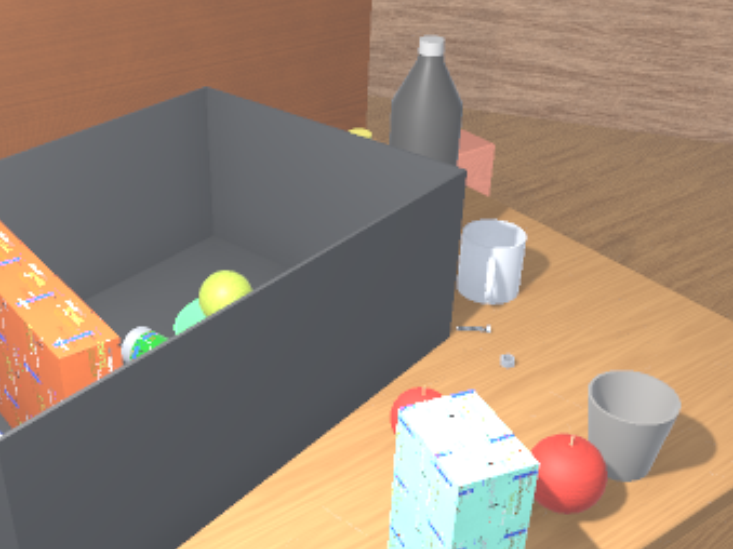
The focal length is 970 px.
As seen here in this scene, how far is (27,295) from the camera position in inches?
33.98

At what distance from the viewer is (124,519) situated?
0.784m

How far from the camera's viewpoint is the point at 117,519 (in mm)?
777

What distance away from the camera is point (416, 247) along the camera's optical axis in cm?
103.1

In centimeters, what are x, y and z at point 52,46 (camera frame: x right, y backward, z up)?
(-42.6, -131.2, 31.0)

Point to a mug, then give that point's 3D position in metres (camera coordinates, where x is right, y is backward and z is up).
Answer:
(487, 264), at (0.151, -1.218, 0.012)

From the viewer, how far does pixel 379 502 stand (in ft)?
3.031

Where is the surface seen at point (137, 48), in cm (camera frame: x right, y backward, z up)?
(-33.0, -139.3, 32.5)

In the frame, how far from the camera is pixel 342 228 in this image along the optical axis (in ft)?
3.967

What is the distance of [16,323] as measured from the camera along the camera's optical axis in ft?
2.789

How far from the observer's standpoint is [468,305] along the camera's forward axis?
1.241m

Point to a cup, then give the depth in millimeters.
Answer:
[630,403], 997 millimeters
